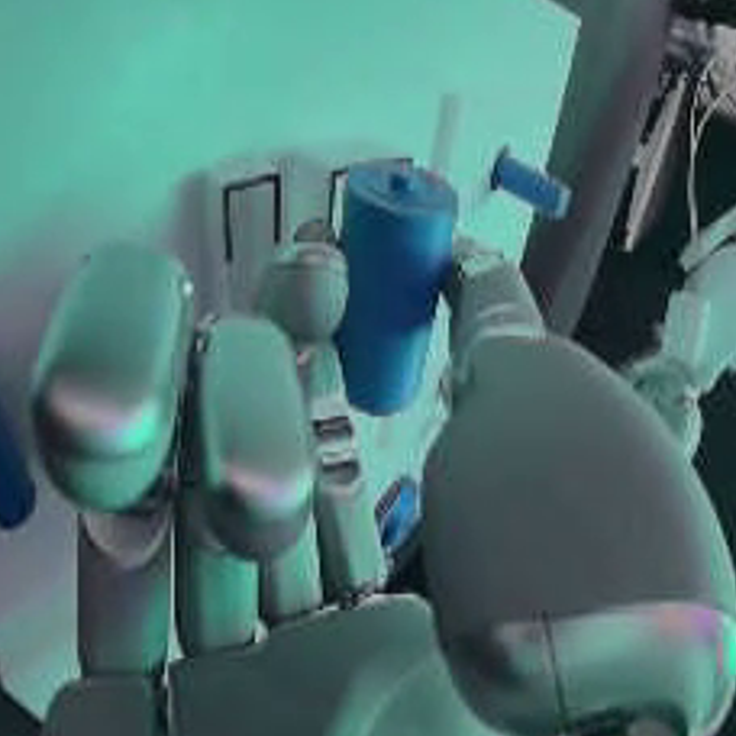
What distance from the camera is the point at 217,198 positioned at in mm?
120

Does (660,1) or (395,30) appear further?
(660,1)

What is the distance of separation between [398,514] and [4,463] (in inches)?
10.88

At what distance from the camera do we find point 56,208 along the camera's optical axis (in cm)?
8.7

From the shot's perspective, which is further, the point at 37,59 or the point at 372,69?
the point at 372,69

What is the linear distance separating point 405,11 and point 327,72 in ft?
0.133

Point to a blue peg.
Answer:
(398, 276)

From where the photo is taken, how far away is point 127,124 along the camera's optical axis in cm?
9.2

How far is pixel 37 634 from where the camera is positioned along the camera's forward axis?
0.412 ft

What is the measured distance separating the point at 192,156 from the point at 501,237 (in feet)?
0.734

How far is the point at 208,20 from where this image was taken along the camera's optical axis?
3.72 inches

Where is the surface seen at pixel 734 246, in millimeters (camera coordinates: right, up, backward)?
(310, 81, -281)

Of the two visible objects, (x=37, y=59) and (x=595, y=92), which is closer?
(x=37, y=59)

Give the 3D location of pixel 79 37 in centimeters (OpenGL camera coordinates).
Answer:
(-6.6, 5.9, -7.4)

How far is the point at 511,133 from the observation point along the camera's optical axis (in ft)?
0.768

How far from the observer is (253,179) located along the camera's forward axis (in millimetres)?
114

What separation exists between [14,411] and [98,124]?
6.5 centimetres

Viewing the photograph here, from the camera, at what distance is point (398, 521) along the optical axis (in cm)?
32.9
